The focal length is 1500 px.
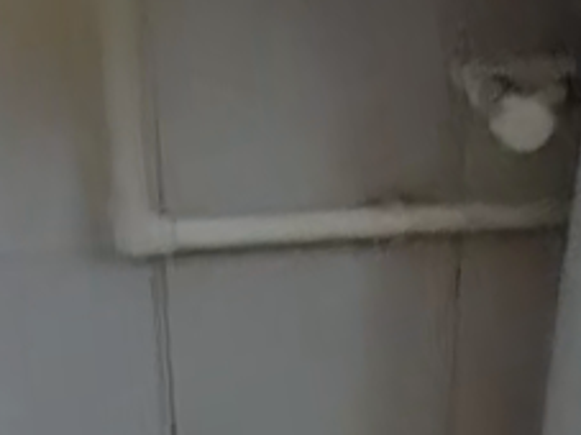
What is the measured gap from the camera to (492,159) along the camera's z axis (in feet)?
3.84

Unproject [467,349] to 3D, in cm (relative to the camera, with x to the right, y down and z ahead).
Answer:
(15.3, 11.5, 130.9)

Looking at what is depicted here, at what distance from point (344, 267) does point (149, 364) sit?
229mm

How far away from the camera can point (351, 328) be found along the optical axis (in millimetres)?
1360

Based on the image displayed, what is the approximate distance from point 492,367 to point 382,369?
11.8cm

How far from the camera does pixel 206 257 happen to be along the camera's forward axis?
1239 millimetres

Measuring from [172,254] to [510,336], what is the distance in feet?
0.98

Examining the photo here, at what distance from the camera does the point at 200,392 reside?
55.83 inches

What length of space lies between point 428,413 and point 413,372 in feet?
0.19

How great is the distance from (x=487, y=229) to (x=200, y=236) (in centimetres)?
23.0

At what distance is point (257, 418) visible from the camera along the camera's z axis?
1451mm

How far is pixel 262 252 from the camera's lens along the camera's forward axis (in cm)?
124.5

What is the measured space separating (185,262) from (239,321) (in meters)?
0.10

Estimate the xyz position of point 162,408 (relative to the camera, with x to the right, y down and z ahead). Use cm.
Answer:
(-12.3, 18.4, 143.8)

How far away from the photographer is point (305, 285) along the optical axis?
1.29 meters

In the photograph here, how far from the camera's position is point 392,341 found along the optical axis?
1.35 metres

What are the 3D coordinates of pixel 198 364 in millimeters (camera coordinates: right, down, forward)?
(-85, 136, 1383)

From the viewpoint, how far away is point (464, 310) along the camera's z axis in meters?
1.28
